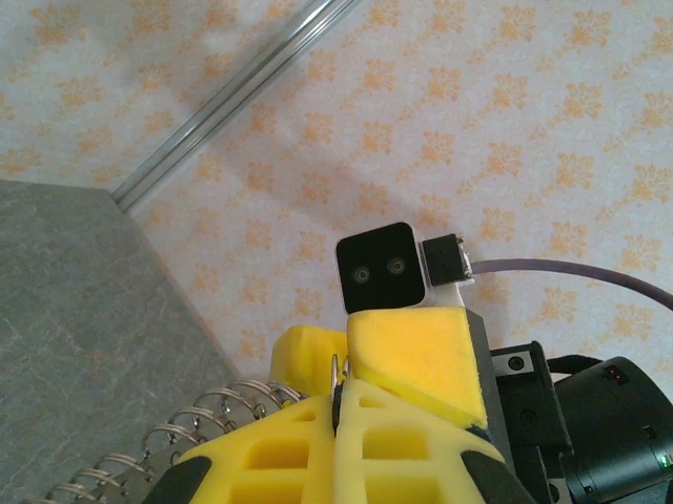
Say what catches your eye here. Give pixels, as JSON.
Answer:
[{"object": "keyring", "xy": [339, 370]}]

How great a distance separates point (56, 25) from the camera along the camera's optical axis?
401 millimetres

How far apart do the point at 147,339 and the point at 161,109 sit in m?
0.333

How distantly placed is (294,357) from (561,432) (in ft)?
0.330

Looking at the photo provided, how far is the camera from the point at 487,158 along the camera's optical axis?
1.951 feet

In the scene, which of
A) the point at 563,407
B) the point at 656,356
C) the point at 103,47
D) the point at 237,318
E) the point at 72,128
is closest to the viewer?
the point at 563,407

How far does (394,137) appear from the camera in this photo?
24.53 inches

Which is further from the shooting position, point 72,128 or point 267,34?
point 267,34

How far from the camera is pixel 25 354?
1.337 feet

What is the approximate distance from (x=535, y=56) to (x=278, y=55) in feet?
1.222

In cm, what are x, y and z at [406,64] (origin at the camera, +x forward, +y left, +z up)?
(61.1, -11.1, 28.0)

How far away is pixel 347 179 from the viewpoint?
64.4 cm

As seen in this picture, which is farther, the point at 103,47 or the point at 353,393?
the point at 103,47

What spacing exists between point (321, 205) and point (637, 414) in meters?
0.518

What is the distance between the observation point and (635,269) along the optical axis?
22.05 inches

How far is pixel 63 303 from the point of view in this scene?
1.578 ft

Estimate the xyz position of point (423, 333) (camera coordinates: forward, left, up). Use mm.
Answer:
(106, -24, -21)

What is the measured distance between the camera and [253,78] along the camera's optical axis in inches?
25.39
